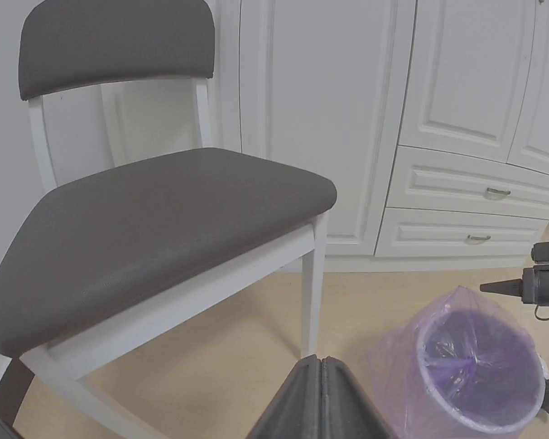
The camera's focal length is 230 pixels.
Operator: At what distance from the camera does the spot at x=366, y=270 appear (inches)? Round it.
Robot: It's roughly 30 in from the lens.
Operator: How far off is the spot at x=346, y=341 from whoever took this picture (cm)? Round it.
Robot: I'd estimate 53 cm.
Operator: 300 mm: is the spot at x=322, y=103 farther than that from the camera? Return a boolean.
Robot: True
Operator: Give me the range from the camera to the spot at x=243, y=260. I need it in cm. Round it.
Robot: Its depth is about 24 cm.
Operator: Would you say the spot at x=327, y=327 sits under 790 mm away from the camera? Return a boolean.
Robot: True
